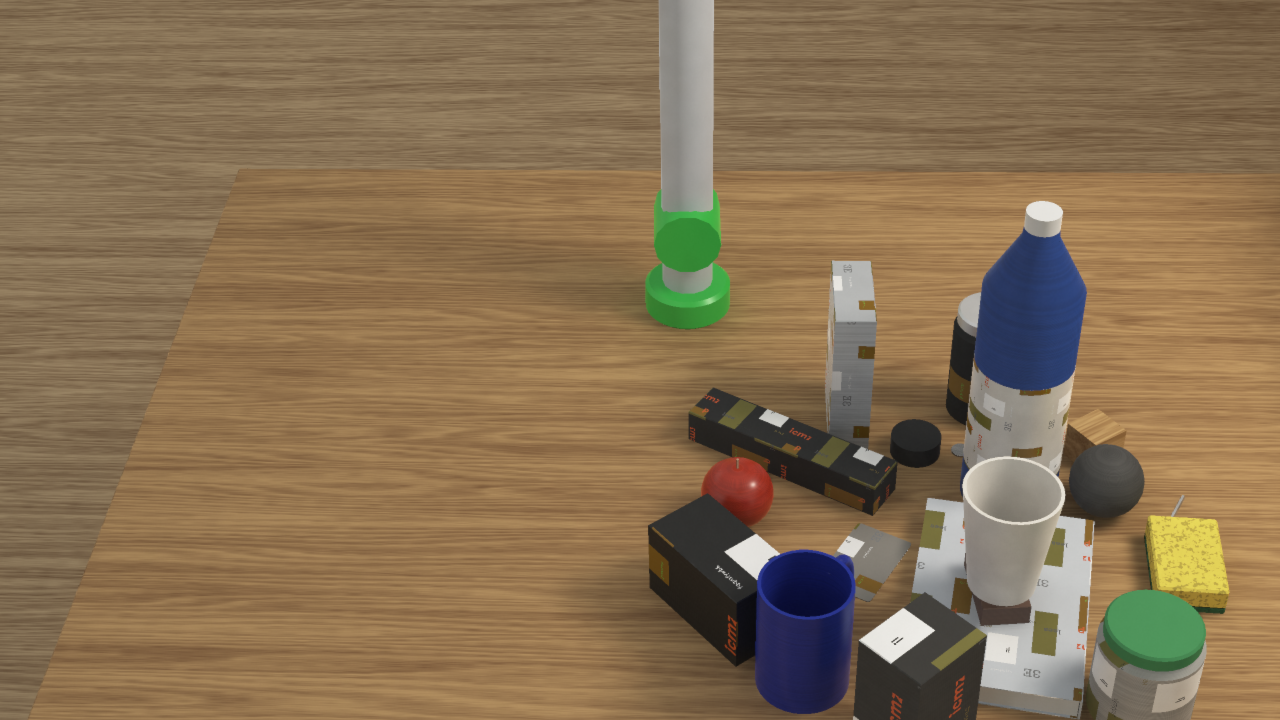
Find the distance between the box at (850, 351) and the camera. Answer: 1.74 m
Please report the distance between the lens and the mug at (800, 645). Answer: 1.51 m
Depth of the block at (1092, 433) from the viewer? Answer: 1.76 m
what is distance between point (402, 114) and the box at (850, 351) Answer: 2.18 m
